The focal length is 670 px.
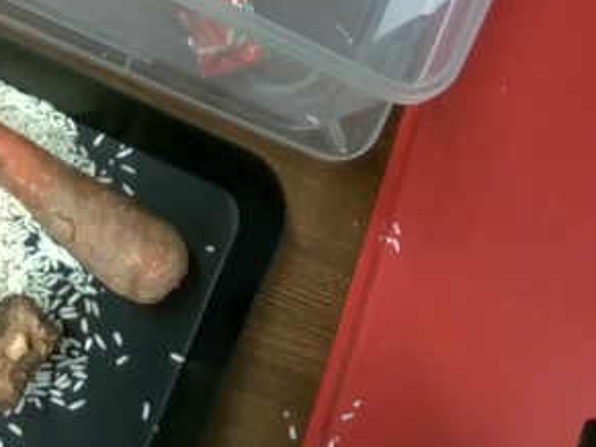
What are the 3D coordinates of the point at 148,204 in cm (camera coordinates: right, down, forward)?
(-6.5, -0.8, 28.7)

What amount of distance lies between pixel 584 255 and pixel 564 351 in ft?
0.17

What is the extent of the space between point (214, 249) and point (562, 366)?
0.19 metres

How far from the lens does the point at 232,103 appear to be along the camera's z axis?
0.30 metres

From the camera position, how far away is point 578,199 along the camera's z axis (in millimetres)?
355

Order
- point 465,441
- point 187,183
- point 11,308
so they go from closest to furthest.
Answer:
point 11,308 → point 187,183 → point 465,441

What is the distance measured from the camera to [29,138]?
0.27 metres

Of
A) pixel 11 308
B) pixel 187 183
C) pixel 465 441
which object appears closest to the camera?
pixel 11 308

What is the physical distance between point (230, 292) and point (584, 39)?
23.6 cm

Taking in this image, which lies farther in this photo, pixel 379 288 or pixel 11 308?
pixel 379 288

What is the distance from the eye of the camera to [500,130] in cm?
34.4

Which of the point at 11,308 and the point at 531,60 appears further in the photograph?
the point at 531,60

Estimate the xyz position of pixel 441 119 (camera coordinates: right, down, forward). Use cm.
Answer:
(7.0, -5.1, 33.4)

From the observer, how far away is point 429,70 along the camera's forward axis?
220 millimetres

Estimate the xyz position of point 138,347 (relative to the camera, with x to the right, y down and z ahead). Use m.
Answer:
(-0.069, 0.053, 0.281)

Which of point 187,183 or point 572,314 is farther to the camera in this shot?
point 572,314

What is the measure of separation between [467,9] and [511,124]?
0.14 meters

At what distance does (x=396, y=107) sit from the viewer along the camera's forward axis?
1.075 feet

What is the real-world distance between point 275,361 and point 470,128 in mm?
151

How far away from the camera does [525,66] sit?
0.35 m

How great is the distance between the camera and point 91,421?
27.3 centimetres

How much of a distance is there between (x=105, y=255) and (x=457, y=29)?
15.0cm

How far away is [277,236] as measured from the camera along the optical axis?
0.925 ft
